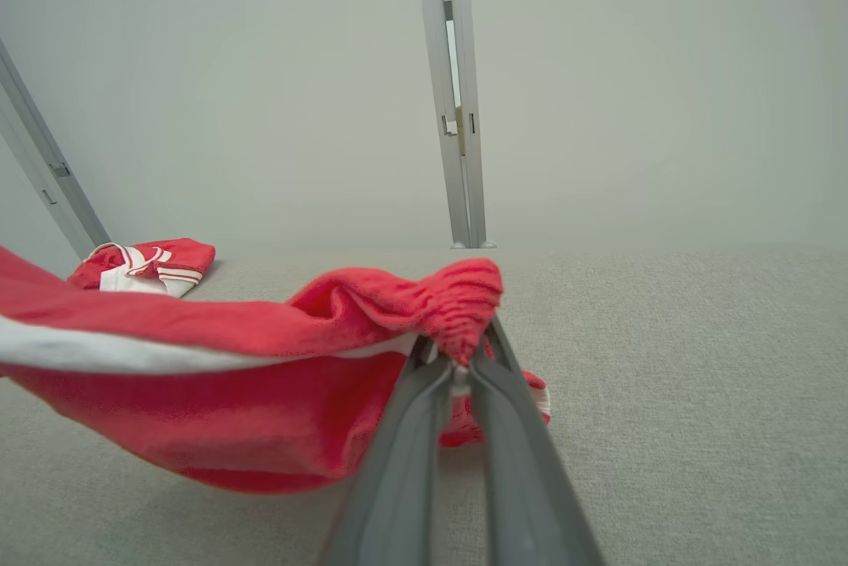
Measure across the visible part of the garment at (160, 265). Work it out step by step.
True span ≈ 17.4 cm
Endpoints: (86, 259), (207, 269)
Span in the image = √((207 - 86)² + (269 - 259)²) = 121 px
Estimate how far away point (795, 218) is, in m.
0.707
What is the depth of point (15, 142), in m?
0.813
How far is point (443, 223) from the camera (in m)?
0.848
